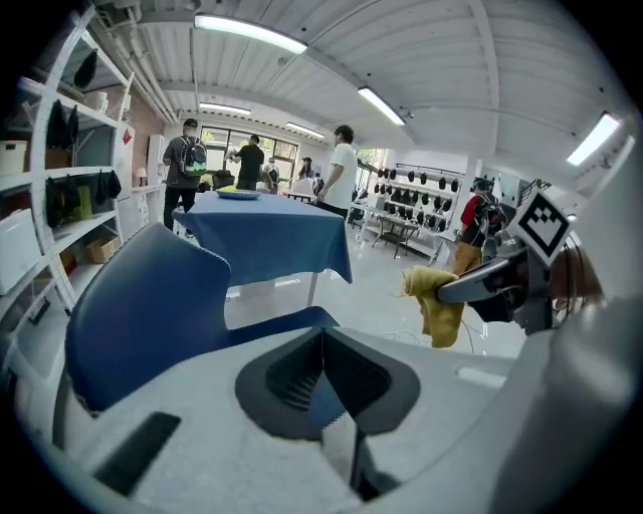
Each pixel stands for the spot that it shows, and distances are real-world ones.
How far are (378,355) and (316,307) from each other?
59.0 cm

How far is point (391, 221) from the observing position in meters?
2.79

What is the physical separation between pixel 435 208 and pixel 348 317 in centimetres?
325.1

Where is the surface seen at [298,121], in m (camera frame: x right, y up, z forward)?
(-0.694, 3.914, 3.586)

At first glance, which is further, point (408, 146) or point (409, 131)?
point (408, 146)

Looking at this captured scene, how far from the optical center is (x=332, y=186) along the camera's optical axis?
1512 mm

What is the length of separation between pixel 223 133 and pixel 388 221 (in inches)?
219.50

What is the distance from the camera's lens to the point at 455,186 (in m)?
2.42

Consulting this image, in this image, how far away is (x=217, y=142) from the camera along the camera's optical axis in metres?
3.57

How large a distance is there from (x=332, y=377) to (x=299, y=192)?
11.495 feet

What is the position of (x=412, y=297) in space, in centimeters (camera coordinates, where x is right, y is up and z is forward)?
(104.3, -50.0, 157.6)

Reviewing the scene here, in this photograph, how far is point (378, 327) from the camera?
1.11m

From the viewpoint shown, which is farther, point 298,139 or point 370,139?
point 298,139

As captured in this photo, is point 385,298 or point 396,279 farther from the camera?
point 396,279

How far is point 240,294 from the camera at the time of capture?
116.0cm

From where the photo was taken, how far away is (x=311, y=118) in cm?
337.6

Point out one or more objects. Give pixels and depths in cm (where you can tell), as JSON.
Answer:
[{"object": "backrest", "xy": [152, 311]}, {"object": "cloth", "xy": [434, 301], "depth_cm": 17.3}]

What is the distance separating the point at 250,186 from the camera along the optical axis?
8.416 feet
